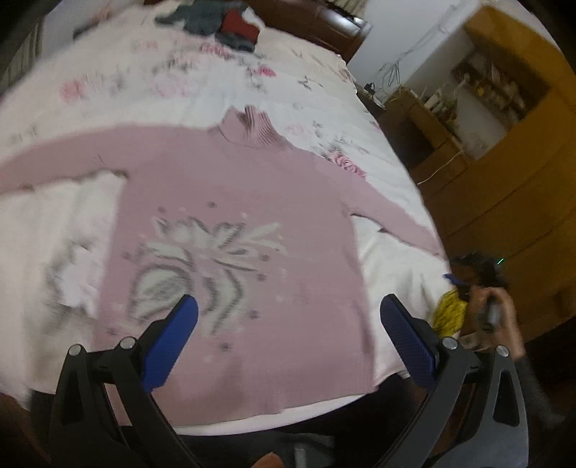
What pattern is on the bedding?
The bedding has a leafy floral print on a white background.
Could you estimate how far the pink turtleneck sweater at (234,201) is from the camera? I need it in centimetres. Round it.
37cm
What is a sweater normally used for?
It is worn on the upper body to keep warm.
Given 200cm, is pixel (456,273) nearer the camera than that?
yes
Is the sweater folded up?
No, it is spread out flat with its sleeves extended.
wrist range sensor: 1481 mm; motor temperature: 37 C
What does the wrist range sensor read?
The wrist range sensor reads 1481 mm.
